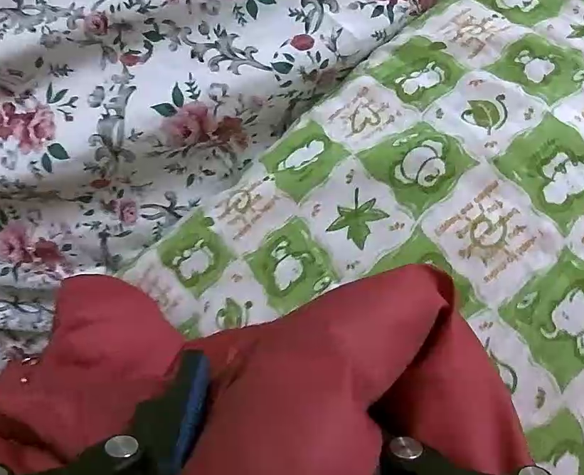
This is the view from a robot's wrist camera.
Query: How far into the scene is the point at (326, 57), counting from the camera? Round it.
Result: approx. 9 in
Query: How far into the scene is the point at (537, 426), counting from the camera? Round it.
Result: approx. 5 in
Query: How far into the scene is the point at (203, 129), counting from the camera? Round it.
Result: approx. 9 in
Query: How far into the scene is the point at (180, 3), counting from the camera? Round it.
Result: approx. 8 in
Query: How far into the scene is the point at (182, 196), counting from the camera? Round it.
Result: approx. 10 in
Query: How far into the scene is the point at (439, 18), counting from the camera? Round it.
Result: approx. 9 in
